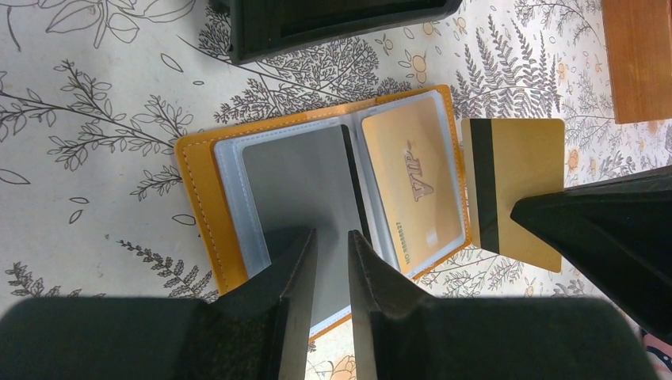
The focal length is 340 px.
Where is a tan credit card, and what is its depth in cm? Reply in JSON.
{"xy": [402, 131], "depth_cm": 17.7}
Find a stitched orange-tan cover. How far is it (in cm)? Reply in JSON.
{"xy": [194, 146], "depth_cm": 13.0}
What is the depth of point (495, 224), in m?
0.20
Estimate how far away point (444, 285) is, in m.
0.22
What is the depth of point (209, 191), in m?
0.13
